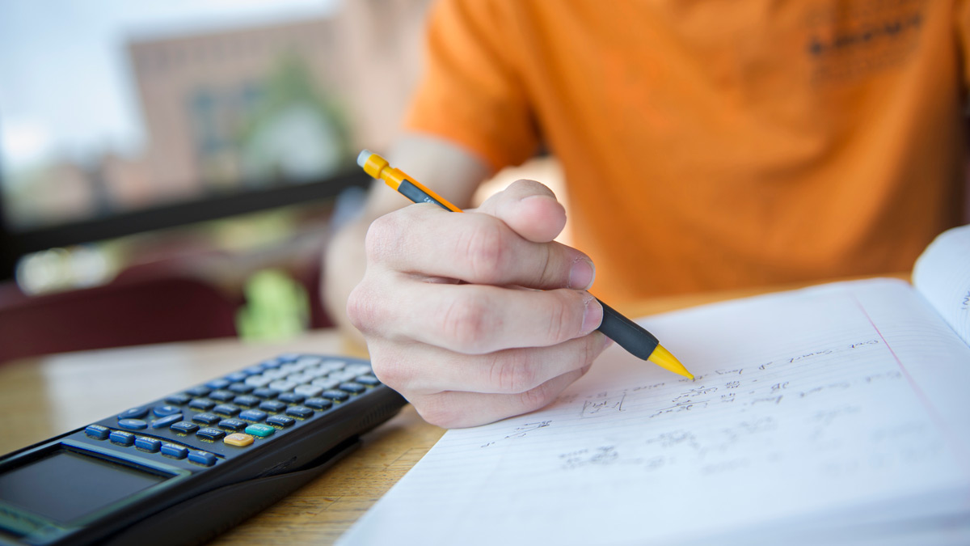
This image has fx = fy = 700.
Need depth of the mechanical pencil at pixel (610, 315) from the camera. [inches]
The camera is 9.0 inches from the mechanical pencil at pixel (610, 315).

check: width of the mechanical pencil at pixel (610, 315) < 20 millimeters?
yep

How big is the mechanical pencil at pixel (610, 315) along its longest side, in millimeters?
I'd say 132 millimeters.

